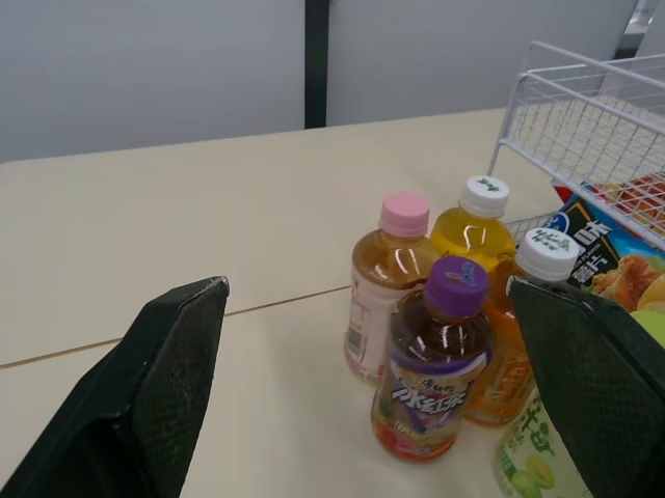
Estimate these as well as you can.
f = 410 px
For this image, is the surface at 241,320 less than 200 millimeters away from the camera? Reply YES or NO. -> NO
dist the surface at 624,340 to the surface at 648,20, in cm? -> The estimated distance from the surface at 648,20 to the surface at 624,340 is 125.9 centimeters.
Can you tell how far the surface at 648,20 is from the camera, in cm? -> The distance from the camera to the surface at 648,20 is 95.6 centimeters.
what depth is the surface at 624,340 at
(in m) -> The estimated depth of the surface at 624,340 from the camera is 0.066 meters.
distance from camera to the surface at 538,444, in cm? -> The surface at 538,444 lies at roughly 22.8 centimeters from the camera.
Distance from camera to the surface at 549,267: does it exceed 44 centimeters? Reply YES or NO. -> NO
